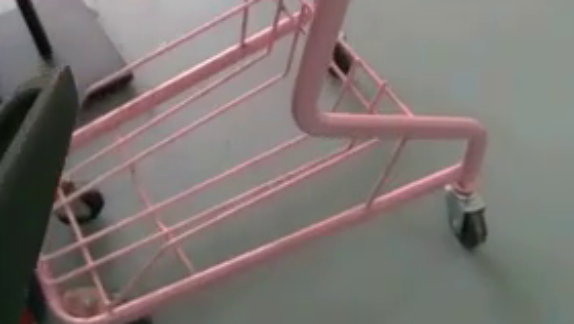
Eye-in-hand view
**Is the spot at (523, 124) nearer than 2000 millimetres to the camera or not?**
Yes

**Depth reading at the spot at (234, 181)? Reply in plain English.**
Roughly 1056 millimetres.

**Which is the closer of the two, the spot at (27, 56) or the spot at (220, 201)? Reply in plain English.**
The spot at (220, 201) is closer.

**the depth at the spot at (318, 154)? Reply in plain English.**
It's about 1085 millimetres away.

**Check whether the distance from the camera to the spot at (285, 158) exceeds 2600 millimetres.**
No

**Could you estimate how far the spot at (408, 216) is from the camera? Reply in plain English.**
Around 1042 millimetres.

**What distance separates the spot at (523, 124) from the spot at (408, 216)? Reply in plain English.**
It's about 284 millimetres.

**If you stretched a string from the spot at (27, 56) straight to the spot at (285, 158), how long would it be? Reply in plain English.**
I get 537 millimetres.

